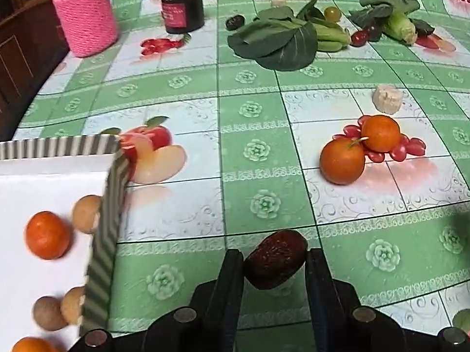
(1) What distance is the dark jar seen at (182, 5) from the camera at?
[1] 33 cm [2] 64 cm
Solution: [1]
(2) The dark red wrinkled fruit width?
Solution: 2 cm
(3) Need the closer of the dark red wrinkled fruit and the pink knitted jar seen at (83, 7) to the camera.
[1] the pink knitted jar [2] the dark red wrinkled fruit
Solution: [2]
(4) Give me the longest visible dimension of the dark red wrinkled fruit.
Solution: 3 cm
